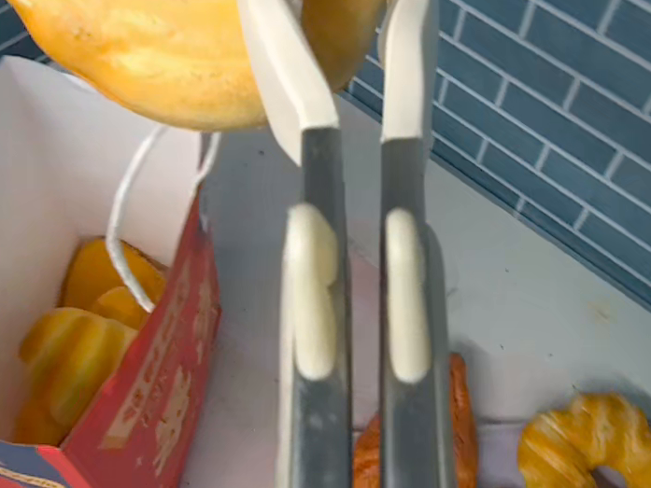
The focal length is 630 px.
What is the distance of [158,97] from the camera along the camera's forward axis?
0.146 metres

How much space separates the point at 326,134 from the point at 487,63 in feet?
1.836

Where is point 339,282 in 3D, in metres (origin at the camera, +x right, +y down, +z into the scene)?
(0.002, 0.005, 0.081)

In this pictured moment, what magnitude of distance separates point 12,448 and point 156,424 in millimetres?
95

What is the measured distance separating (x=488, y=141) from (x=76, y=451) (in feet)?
1.705

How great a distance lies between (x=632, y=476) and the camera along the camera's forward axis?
1.654ft

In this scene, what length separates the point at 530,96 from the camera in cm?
60.0

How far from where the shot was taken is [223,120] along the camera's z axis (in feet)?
0.488

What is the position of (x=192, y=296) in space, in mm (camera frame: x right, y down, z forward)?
(-80, 31, 393)

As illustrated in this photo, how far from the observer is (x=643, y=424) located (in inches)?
19.99

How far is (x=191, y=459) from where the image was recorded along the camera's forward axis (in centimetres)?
53.2

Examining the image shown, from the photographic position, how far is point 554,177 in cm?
63.8

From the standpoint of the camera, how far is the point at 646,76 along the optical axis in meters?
0.507

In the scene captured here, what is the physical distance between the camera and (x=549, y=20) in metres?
0.540

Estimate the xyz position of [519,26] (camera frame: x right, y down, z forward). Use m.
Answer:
(0.178, -0.184, 0.564)
